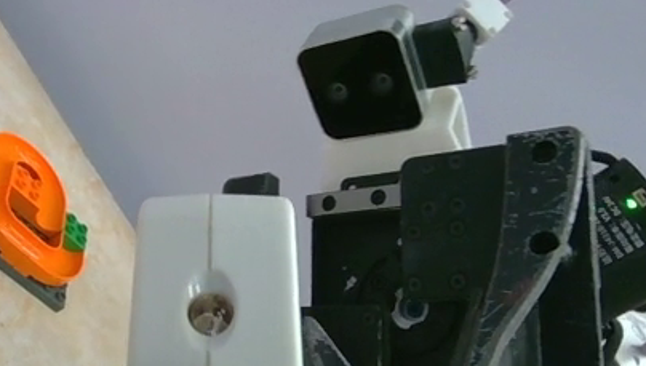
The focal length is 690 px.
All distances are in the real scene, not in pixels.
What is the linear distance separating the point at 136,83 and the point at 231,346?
815mm

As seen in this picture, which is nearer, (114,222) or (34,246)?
(34,246)

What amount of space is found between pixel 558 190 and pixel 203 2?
2.265 feet

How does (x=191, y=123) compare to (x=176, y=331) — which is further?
(x=191, y=123)

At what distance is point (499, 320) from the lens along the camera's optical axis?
17.9cm

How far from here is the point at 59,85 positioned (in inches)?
33.76

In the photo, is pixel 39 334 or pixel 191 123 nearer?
pixel 39 334

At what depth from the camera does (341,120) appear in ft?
0.910

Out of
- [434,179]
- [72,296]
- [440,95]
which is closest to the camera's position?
[434,179]

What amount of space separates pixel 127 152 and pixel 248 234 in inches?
32.19

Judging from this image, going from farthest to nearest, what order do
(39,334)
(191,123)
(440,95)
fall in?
(191,123) → (39,334) → (440,95)

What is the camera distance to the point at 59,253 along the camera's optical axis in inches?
23.45

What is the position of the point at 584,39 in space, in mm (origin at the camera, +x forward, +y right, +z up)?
(805, 281, 155)

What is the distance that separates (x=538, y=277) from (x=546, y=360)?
33 millimetres

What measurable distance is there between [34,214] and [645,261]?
0.489m

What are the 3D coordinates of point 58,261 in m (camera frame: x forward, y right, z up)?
(0.585, -0.234, -0.068)

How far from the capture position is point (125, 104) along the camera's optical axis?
856mm

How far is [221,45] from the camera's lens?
83.5cm

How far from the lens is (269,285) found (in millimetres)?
83

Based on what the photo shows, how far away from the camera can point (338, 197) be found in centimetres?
26.9

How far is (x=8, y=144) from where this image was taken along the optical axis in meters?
0.607

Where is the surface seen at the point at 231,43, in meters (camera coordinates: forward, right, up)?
(0.834, -0.112, 0.165)
